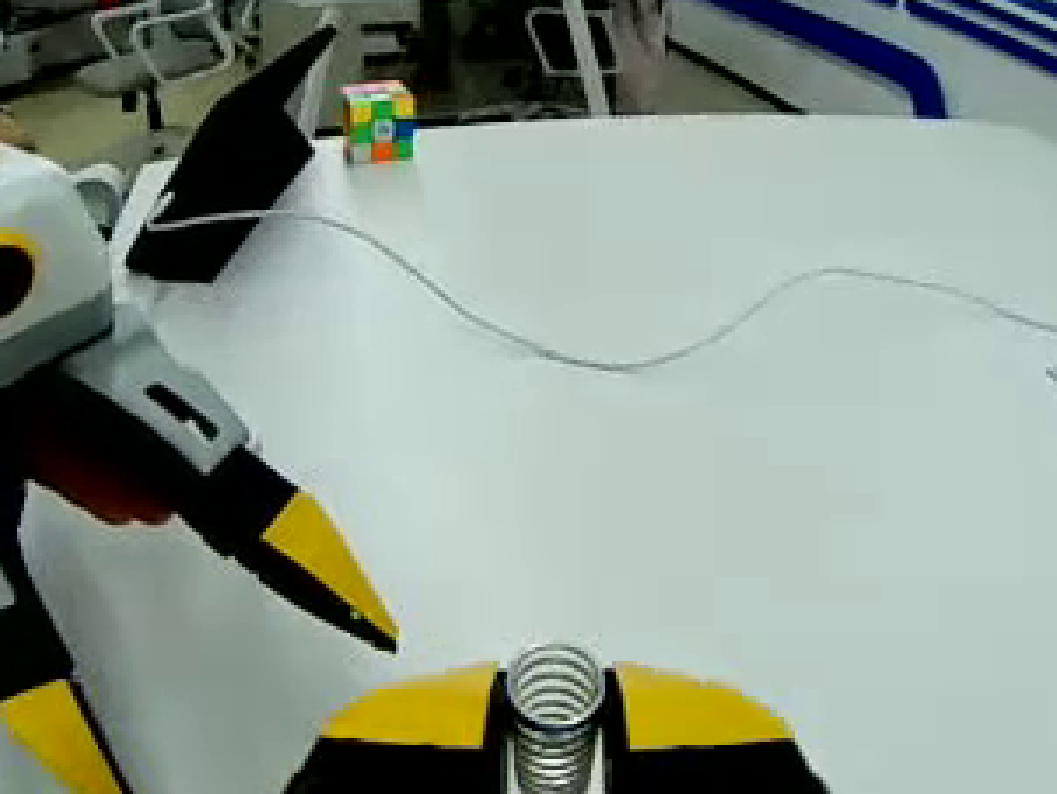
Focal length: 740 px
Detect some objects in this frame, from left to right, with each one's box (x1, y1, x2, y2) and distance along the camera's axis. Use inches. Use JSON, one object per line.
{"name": "computer monitor", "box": [126, 28, 336, 283], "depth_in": 20.6}
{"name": "colorful puzzle cube", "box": [343, 80, 416, 164], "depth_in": 23.5}
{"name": "gray mesh chair", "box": [525, 3, 620, 91], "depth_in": 89.0}

